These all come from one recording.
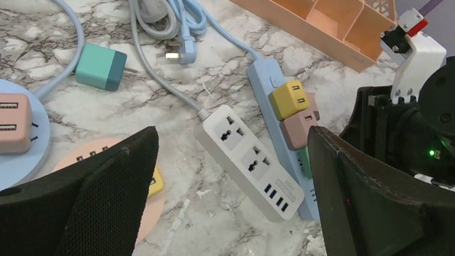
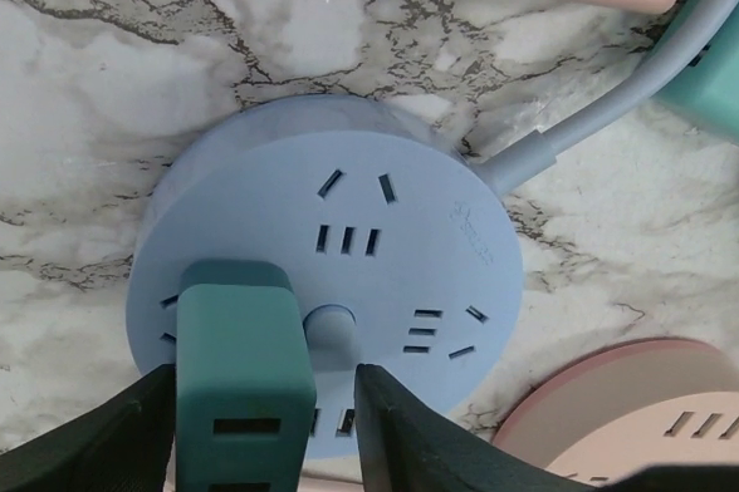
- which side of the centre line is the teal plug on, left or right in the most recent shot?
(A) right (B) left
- (B)
